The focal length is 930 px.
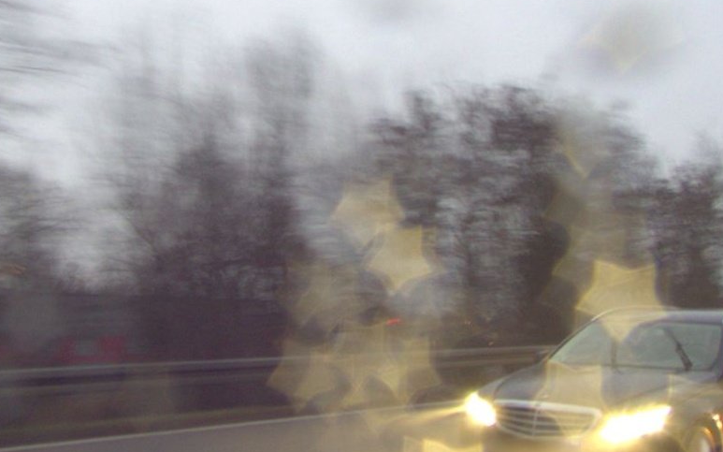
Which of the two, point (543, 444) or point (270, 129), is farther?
point (270, 129)

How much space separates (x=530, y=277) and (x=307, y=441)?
1343 cm

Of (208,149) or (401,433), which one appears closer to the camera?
(401,433)

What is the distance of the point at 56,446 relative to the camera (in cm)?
897

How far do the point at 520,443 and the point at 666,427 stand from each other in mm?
1047

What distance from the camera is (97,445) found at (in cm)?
921

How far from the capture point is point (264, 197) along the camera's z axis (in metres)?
18.5

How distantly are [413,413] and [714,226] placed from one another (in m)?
25.9

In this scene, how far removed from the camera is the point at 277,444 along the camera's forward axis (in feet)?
31.6

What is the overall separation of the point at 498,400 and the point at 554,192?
17.4 meters

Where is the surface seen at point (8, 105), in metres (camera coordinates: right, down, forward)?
(-5.98, -2.01, 15.18)

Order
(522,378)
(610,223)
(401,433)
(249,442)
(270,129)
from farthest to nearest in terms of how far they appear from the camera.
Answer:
(610,223)
(270,129)
(401,433)
(249,442)
(522,378)

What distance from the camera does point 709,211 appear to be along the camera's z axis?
35200mm

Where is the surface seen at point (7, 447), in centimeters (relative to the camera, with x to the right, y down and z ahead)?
(-356, 214, 880)

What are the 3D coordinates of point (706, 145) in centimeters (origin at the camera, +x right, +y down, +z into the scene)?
(1261, -279, 3818)

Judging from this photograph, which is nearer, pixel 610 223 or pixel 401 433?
pixel 401 433

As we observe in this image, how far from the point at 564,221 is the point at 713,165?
13.5 metres

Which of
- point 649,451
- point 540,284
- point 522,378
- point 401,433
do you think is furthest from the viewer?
point 540,284

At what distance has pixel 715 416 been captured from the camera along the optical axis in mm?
7370

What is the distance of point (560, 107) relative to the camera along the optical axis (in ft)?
86.3

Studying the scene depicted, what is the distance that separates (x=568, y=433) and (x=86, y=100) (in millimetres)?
10968

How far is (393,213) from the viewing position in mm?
20377

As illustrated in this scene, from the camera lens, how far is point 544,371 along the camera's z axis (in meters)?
7.71
